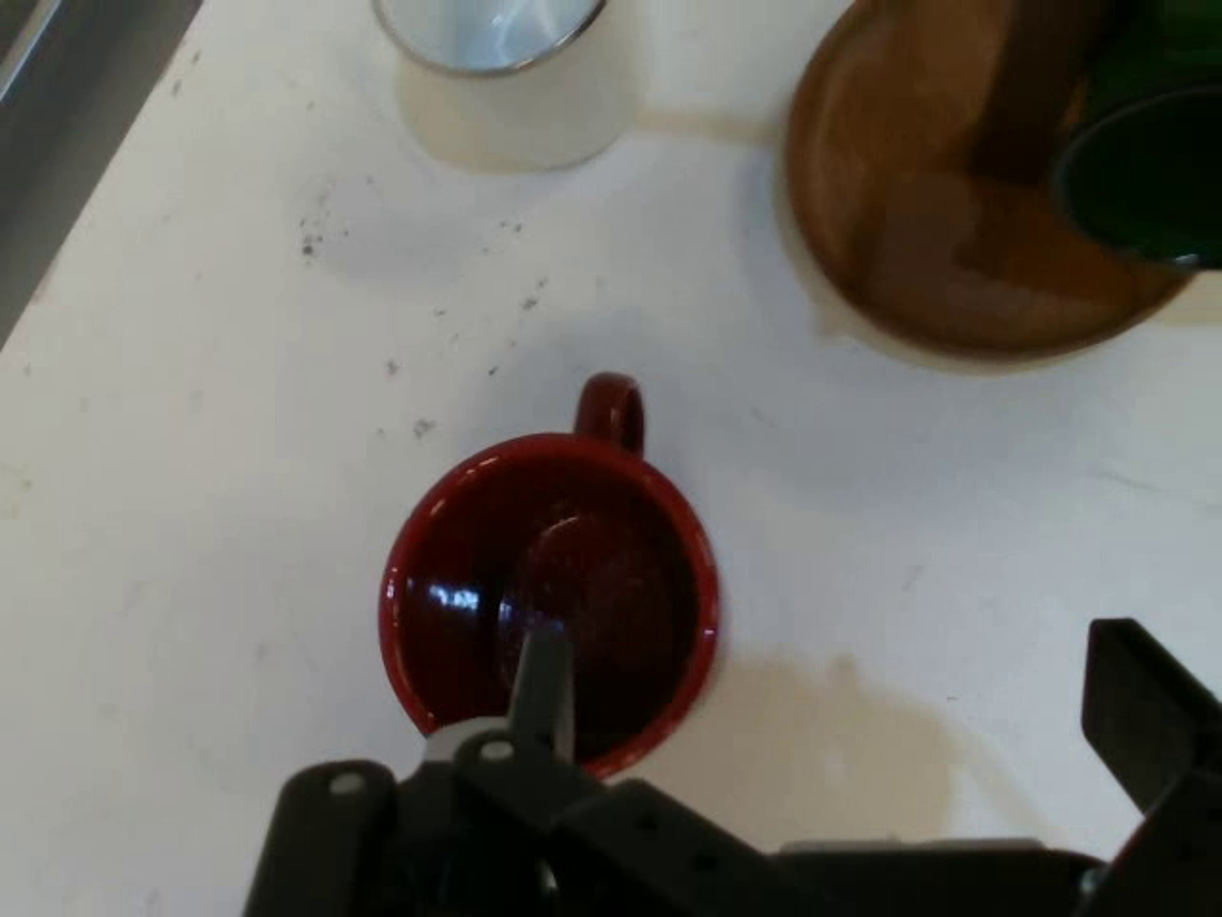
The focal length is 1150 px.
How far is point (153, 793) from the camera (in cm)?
43.2
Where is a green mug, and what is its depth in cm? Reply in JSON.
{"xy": [1138, 167], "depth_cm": 32.9}
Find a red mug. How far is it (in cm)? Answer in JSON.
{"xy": [554, 530], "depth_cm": 42.0}
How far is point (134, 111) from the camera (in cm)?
50.3
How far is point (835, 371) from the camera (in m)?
0.41
